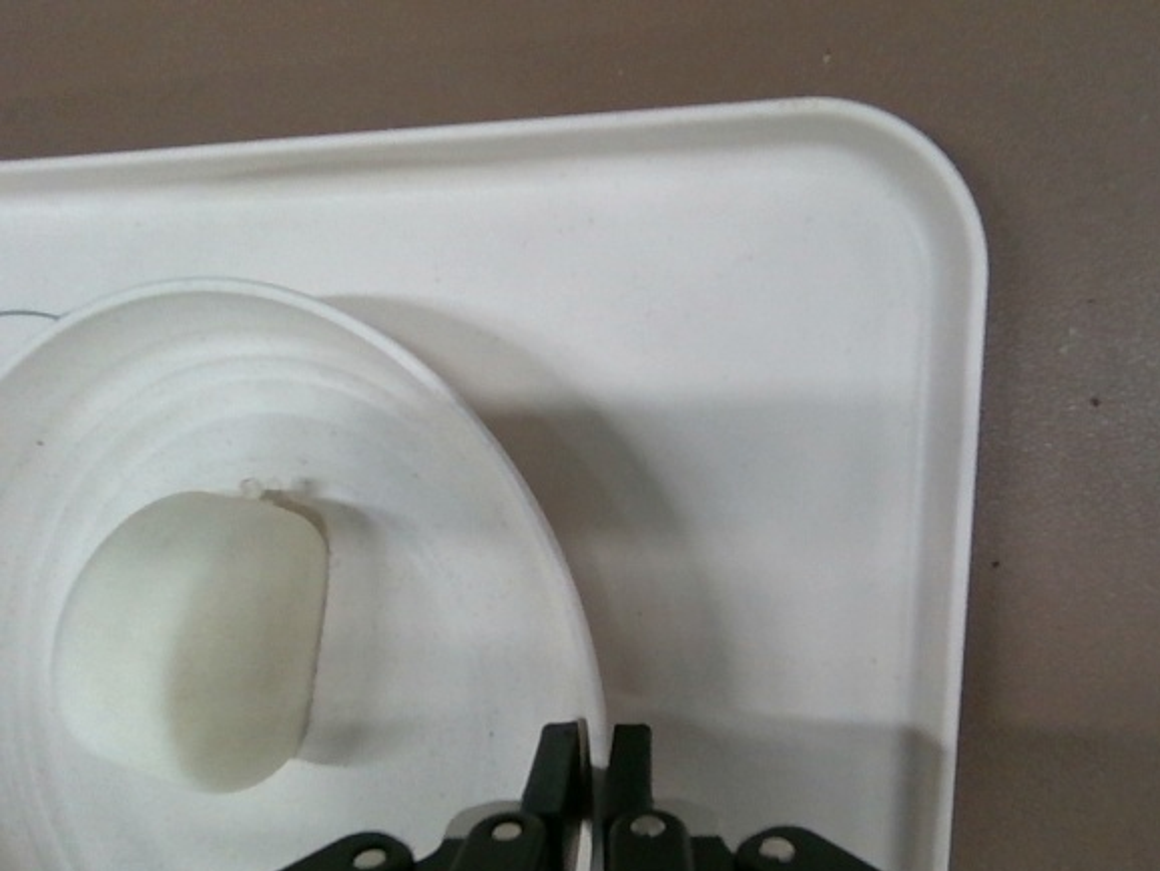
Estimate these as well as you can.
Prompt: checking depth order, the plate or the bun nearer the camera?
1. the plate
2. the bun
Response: 2.

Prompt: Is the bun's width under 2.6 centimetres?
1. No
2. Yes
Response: 1.

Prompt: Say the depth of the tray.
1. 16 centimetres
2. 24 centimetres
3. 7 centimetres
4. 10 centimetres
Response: 1.

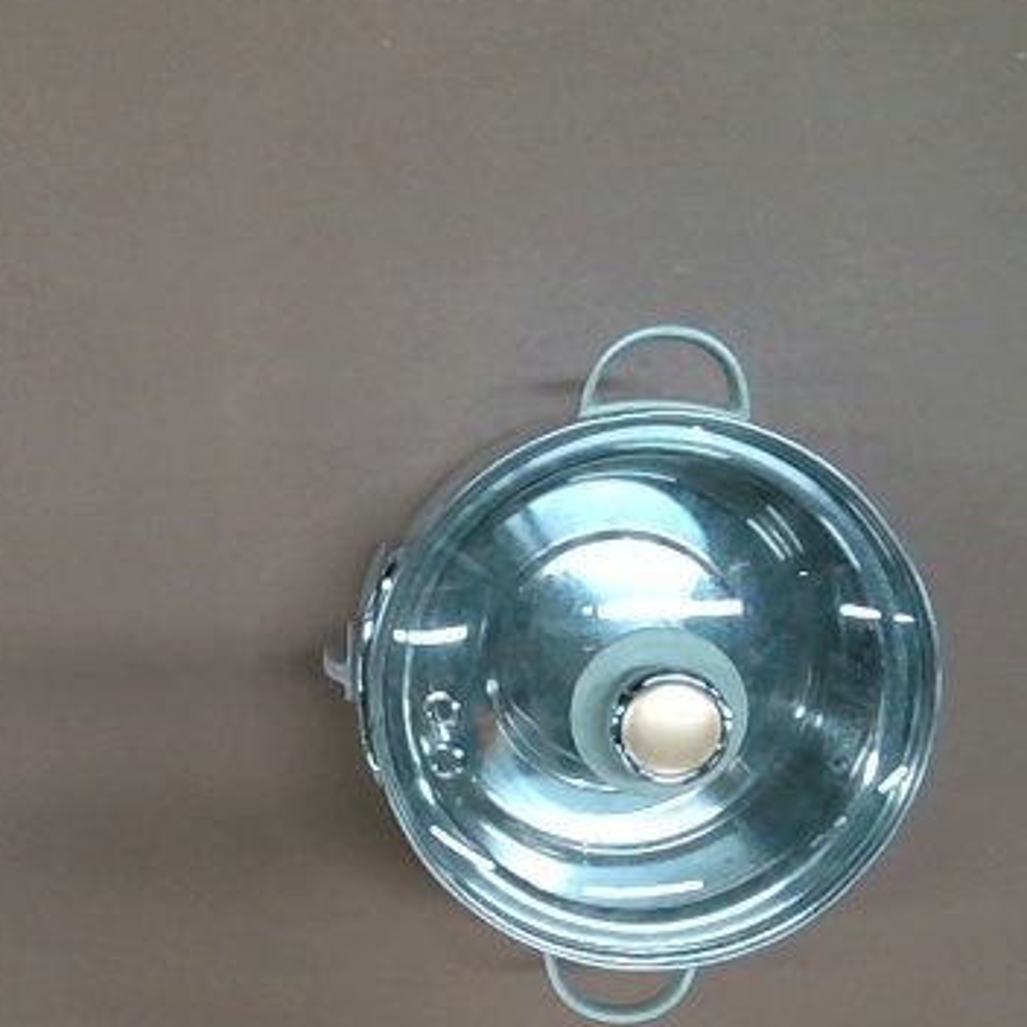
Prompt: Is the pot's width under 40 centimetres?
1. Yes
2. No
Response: 1.

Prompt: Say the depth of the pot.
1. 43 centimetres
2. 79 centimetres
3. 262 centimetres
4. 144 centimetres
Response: 1.

